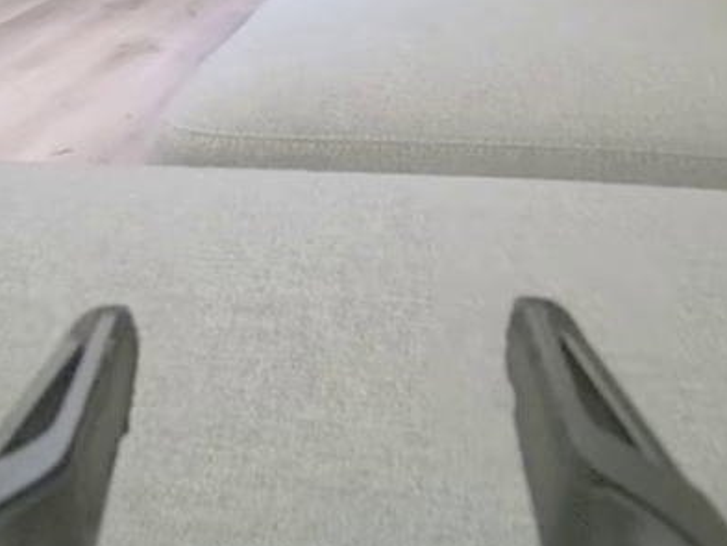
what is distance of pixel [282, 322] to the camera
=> 0.325 metres
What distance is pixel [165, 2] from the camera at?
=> 2.547 metres
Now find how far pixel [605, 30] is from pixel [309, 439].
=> 0.603 metres
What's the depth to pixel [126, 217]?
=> 0.413 metres
